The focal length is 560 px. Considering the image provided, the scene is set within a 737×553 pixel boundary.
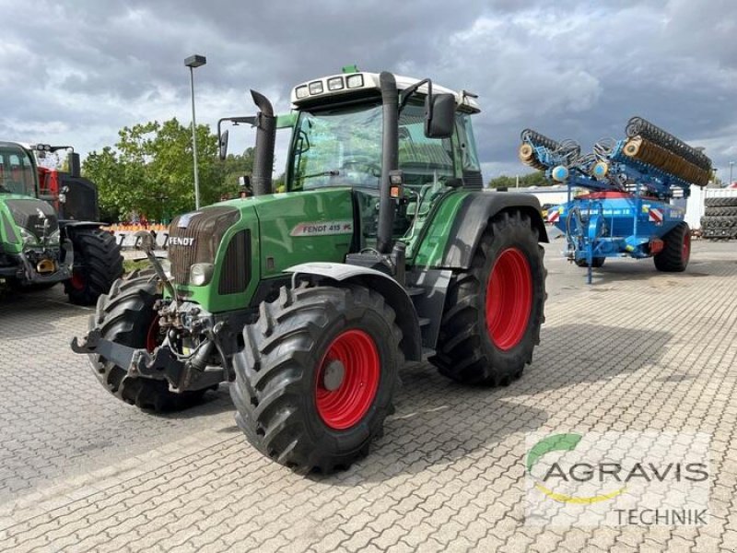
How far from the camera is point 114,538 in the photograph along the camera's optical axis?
2.63 meters

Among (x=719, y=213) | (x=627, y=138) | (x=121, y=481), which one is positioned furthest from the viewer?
(x=719, y=213)

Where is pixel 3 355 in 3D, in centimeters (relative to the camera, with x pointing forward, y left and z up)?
(611, 402, -87)

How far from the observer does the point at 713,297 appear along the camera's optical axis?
9.82 m

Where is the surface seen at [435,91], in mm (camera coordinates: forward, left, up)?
(4516, -543, 1502)

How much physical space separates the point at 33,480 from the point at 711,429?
4416 millimetres

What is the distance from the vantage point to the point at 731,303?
907 cm

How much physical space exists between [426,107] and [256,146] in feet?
5.54

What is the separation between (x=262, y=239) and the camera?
371 cm

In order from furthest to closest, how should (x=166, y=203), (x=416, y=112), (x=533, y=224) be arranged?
(x=166, y=203), (x=533, y=224), (x=416, y=112)

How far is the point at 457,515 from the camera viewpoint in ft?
9.25

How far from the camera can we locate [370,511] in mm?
2850

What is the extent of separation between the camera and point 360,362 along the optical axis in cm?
345

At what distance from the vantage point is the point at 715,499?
2.98 meters

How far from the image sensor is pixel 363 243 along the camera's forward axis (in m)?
4.33

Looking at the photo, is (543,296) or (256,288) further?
(543,296)

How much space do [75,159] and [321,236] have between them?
7.82 meters

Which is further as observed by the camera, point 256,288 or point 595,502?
point 256,288

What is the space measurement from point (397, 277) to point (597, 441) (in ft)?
5.68

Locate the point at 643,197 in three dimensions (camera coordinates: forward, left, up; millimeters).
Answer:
(12297, -6088, 1744)

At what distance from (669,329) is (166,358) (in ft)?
20.7

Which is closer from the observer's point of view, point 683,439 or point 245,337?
point 245,337

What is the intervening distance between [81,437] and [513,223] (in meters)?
3.70
